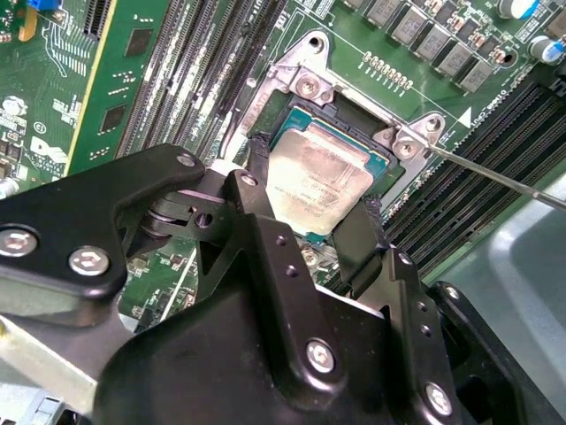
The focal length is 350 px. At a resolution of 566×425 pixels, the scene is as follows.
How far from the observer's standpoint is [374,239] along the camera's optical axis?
129 mm

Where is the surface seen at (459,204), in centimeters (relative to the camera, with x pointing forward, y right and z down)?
(15.9, 8.1, -0.3)

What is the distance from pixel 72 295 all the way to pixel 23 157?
136mm

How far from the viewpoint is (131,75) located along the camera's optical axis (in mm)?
120

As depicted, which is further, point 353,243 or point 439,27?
point 353,243

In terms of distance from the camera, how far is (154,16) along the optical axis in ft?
0.367

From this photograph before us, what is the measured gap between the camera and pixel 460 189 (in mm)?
150

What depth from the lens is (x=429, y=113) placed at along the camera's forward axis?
5.35 inches

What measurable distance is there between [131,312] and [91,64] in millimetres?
146

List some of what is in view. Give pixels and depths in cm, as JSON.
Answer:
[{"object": "thin metal locking lever", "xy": [493, 174], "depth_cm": 10.7}, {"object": "cpu", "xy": [320, 181], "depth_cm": 14.5}]

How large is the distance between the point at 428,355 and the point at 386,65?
3.87 inches

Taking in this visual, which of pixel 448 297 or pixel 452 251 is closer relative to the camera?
pixel 448 297

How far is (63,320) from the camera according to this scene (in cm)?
5.8

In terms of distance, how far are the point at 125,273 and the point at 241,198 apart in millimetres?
41

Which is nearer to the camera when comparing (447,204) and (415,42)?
(415,42)

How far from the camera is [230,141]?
0.146 metres

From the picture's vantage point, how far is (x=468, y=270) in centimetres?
17.1

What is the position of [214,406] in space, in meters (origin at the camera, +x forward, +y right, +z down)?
(0.052, -0.010, 0.029)
